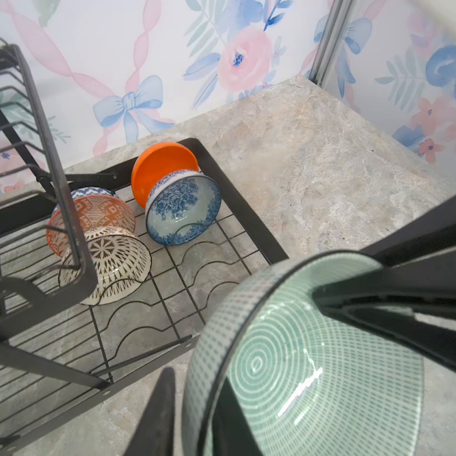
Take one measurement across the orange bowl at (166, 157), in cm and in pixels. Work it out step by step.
Actual size ≈ 10.2 cm
Edges: (132, 187), (188, 149)
Apparent size = sqrt((188 - 132)^2 + (187 - 149)^2) = 68 px
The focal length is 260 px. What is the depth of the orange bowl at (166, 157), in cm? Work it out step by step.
Depth = focal length * actual size / apparent size = 260 * 10.2 / 68 = 39.0 cm
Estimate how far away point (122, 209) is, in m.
0.385
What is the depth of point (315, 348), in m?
0.134
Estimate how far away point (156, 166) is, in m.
0.397
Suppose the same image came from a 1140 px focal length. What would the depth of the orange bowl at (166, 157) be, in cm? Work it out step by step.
Depth = focal length * actual size / apparent size = 1140 * 10.2 / 68 = 171.0 cm
